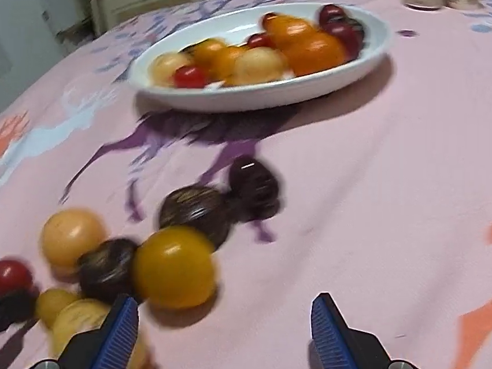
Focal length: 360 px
**To stretch a string straight from the camera to one object, which needs the longer string, the orange @ [321, 52] or the yellow speckled fruit @ [173, 266]?
A: the yellow speckled fruit
B: the orange**
B

**In a camera frame with z pointing forward, is the z-offset from the yellow speckled fruit @ [173, 266] to the orange @ [321, 52] negative or positive?
A: negative
B: positive**
B

**Reading the photo left to right like a line of English text, do you come to the orange @ [321, 52] after or before the photo's centre?
A: before
B: after**
B

**If one person said the yellow speckled fruit @ [173, 266] is left of the orange @ [321, 52] and another said the orange @ [321, 52] is left of the yellow speckled fruit @ [173, 266], which claim would be wrong, the second claim or the first claim?
A: the first claim
B: the second claim**
B

